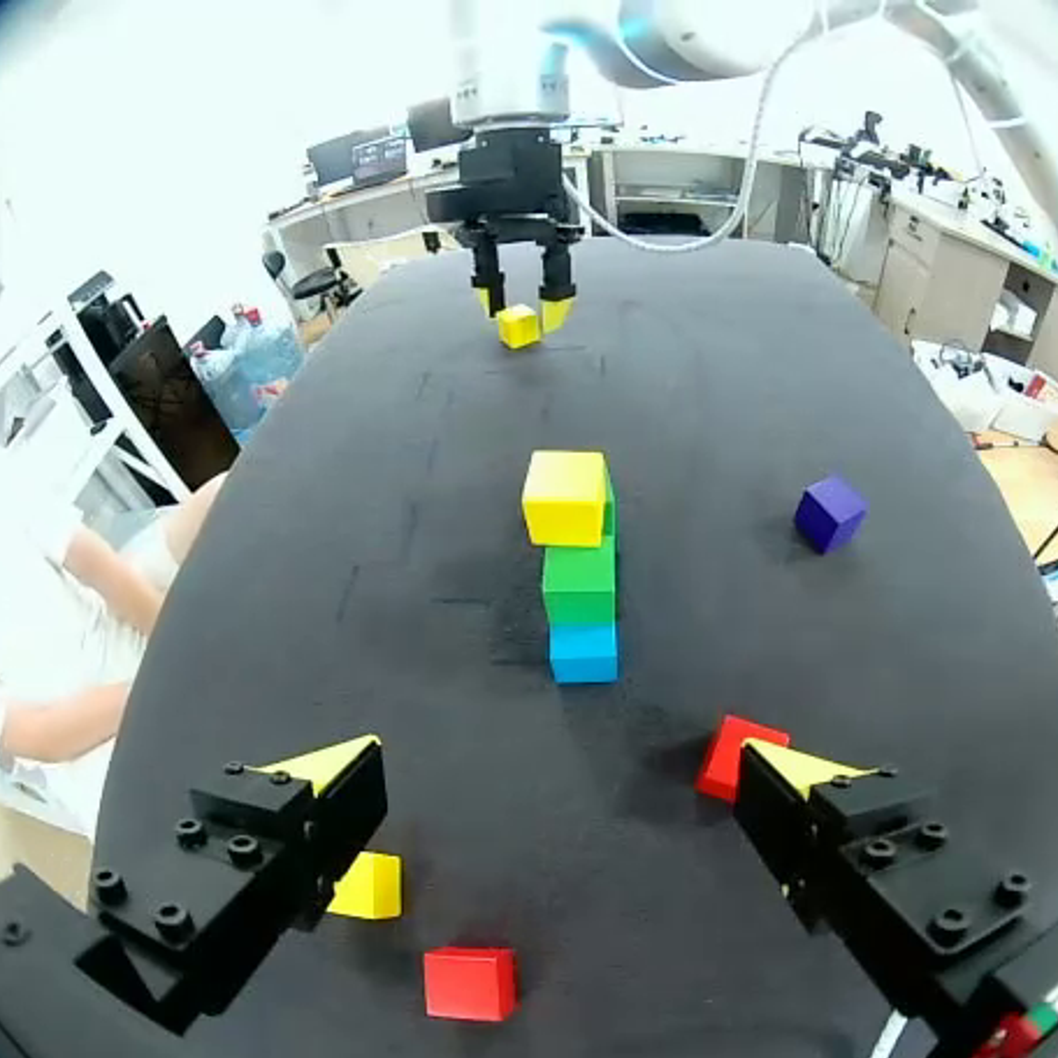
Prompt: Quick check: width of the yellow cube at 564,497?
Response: 32 mm

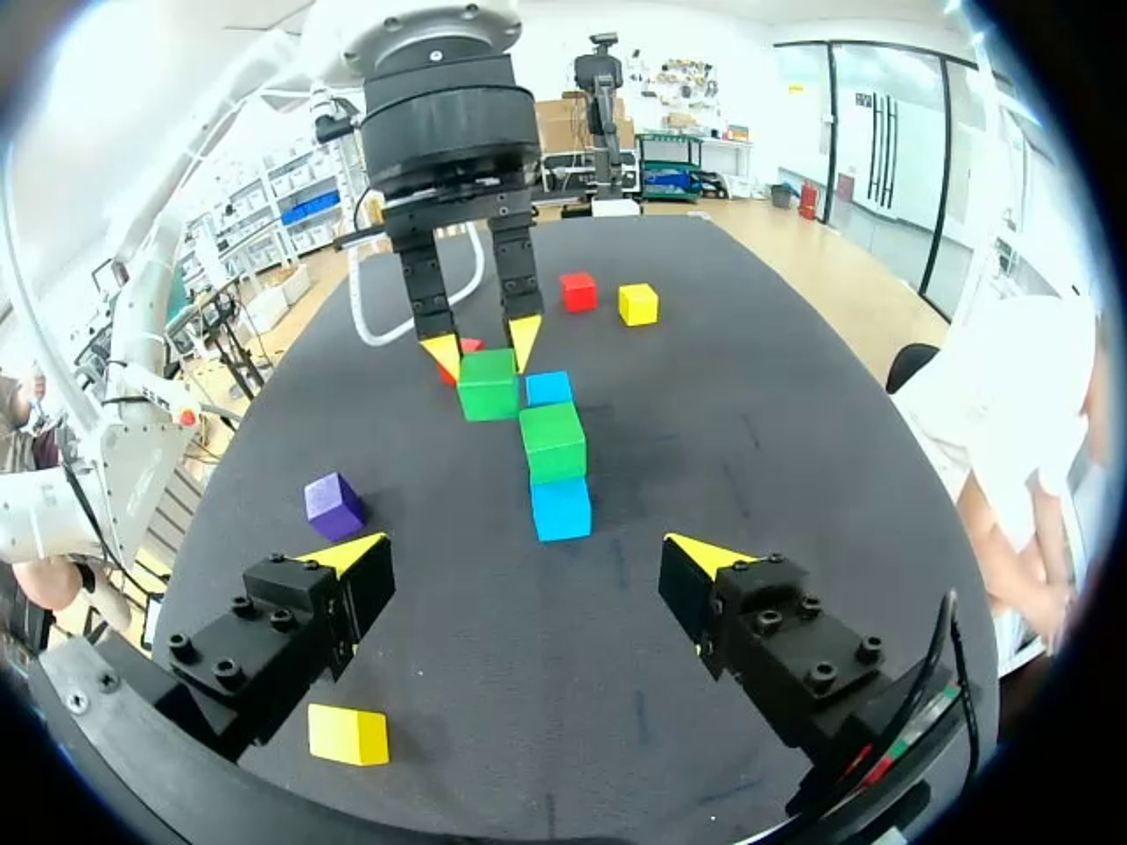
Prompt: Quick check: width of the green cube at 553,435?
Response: 29 mm

